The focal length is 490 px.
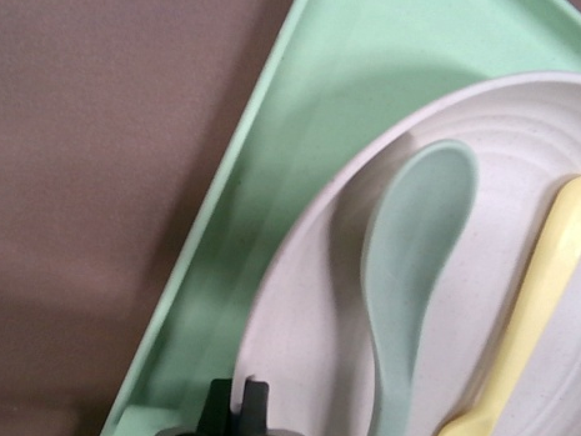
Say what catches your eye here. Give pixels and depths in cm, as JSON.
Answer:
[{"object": "fork", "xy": [521, 326], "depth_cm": 18.7}, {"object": "spoon", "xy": [409, 291], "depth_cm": 15.3}]

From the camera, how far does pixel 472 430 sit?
0.621 feet

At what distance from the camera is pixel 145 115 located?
0.145 metres

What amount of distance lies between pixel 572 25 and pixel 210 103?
13.7 cm

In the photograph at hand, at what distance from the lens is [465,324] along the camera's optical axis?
18.4 centimetres

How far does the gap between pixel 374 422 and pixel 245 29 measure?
139mm

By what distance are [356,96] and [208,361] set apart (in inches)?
4.08

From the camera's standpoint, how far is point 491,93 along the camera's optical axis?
14.2cm

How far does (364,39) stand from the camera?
164 mm

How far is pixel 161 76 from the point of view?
14.5cm

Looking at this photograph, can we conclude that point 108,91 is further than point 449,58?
No

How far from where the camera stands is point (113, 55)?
13.9cm

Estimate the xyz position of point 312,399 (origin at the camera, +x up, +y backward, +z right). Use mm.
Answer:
(-63, -165, 8)

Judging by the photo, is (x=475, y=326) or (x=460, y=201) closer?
(x=460, y=201)

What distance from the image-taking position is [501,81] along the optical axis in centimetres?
13.8

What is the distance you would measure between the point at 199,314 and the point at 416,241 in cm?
7.4

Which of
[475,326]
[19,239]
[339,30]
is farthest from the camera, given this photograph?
[475,326]

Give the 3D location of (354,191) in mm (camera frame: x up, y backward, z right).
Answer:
(8, -150, 19)
